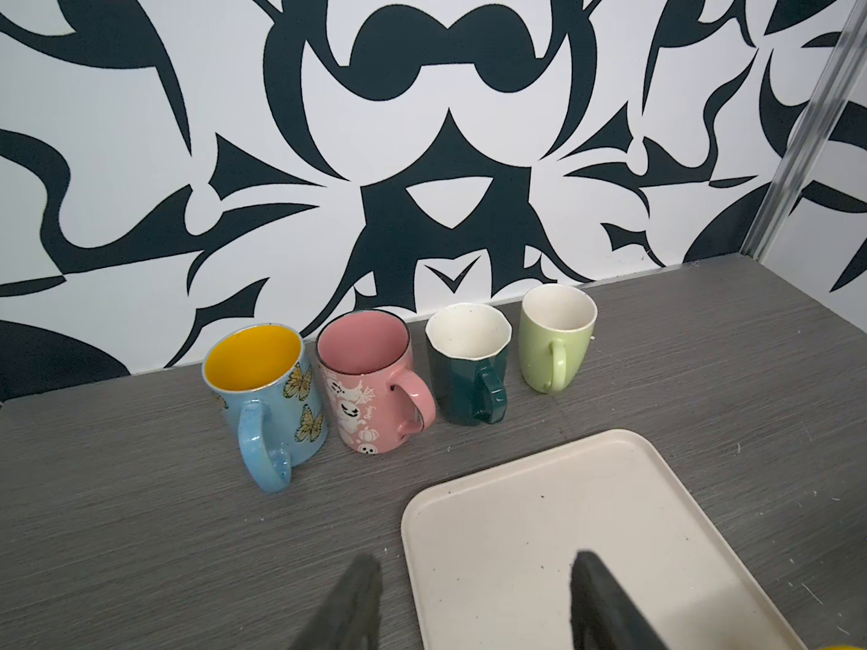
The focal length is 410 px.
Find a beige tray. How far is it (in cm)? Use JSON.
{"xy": [495, 529], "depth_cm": 37.2}
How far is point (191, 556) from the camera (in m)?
0.35
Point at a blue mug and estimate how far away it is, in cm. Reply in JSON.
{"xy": [258, 368], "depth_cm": 39.8}
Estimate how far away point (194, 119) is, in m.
0.41
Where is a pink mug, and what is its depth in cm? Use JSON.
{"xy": [382, 403], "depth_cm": 37.3}
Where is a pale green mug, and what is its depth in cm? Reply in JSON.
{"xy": [559, 310], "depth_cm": 48.0}
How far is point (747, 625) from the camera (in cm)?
32.3
